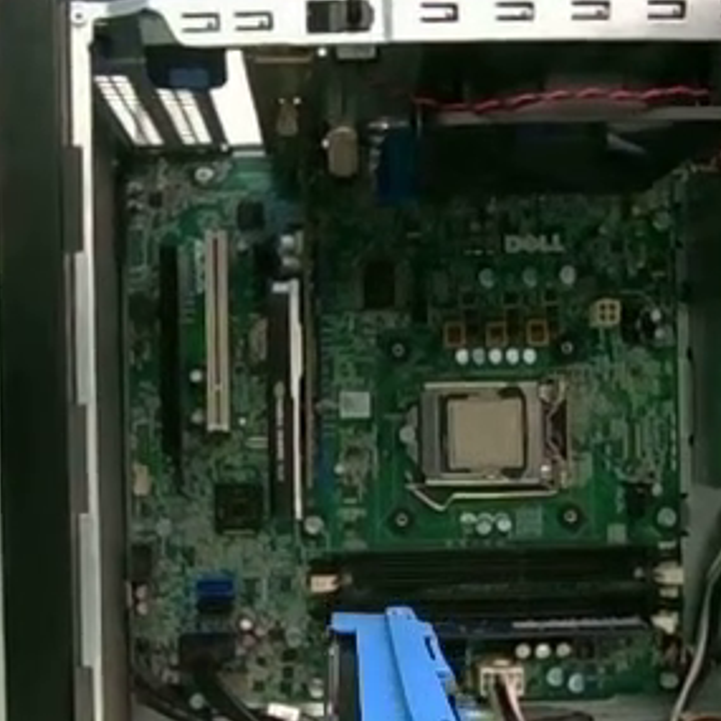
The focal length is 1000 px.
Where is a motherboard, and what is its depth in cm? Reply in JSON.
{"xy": [413, 395], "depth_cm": 44.1}
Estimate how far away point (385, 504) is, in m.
0.44
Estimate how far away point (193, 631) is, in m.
0.44
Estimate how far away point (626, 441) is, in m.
0.44
